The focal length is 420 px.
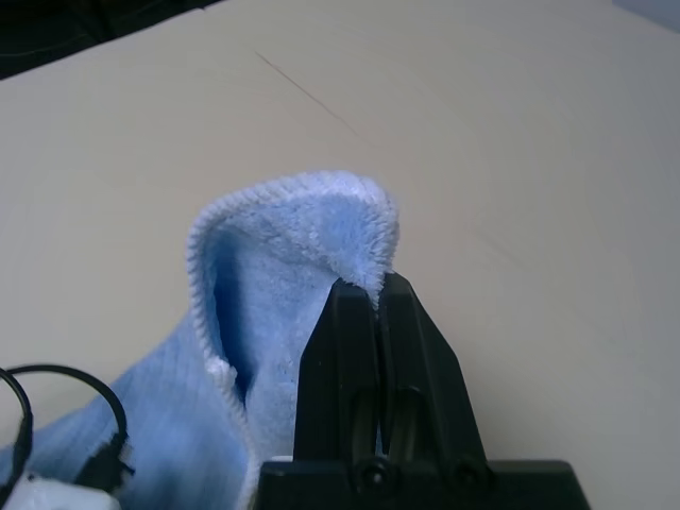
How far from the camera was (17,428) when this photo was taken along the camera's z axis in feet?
1.024

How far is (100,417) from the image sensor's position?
31.1cm

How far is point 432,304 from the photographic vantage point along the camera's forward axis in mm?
383

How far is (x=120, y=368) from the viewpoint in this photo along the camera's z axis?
0.340m

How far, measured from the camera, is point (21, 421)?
0.314 meters

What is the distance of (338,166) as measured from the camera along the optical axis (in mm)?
474
